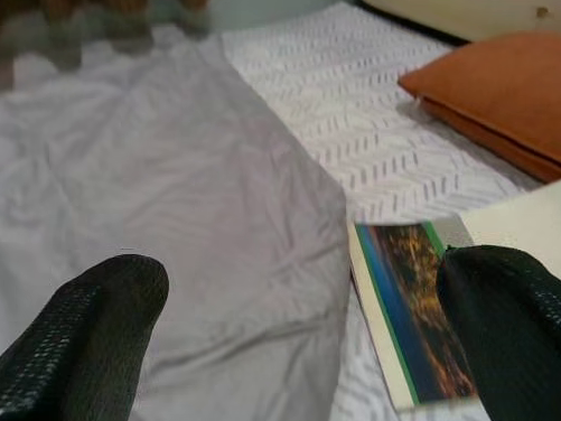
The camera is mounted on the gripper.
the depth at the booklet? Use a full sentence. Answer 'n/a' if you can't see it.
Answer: Looking through the camera, the booklet is about 0.418 metres away.
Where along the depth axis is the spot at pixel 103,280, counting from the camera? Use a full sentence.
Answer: The camera depth at the spot at pixel 103,280 is 0.080 metres.
